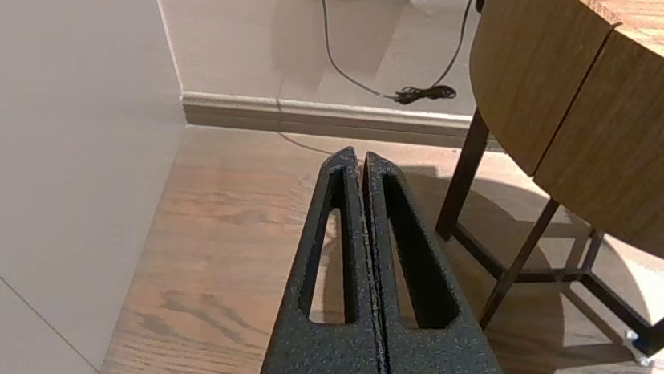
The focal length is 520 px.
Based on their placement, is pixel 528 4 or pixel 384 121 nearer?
pixel 528 4

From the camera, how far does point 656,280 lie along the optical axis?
0.98 m

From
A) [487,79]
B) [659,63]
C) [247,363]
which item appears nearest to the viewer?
[659,63]

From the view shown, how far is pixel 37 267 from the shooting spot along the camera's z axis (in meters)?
0.50

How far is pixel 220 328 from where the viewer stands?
896mm

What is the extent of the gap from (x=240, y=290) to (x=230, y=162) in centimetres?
32.0

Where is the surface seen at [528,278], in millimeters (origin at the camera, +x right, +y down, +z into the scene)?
(336, 155, 900)

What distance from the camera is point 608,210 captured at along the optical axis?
41.4cm

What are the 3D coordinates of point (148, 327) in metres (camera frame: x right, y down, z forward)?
(-0.317, 0.243, 0.891)

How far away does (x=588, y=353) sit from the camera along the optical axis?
87.5 centimetres

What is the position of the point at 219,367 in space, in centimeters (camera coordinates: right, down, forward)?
(-18.5, 29.5, 85.1)

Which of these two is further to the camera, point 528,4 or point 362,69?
point 362,69

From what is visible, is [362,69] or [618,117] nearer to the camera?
[618,117]

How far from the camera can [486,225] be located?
104.0 cm

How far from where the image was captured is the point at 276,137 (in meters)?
1.20

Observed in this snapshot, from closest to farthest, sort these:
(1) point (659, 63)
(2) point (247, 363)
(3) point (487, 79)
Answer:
(1) point (659, 63) < (3) point (487, 79) < (2) point (247, 363)

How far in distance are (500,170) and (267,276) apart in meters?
0.55

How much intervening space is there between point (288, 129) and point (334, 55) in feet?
0.75

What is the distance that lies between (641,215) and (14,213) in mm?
513

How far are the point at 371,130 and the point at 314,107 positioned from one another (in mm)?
138

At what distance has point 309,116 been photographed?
3.883 ft

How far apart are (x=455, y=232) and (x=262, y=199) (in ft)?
1.28

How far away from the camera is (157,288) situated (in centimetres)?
93.9
